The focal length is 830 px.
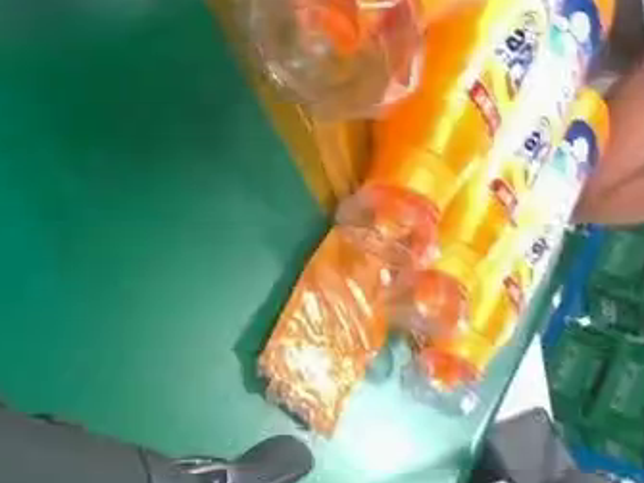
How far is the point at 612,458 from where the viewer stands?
2.568m

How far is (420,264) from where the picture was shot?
1.601ft

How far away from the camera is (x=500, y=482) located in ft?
2.891

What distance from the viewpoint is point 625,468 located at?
2.498 metres
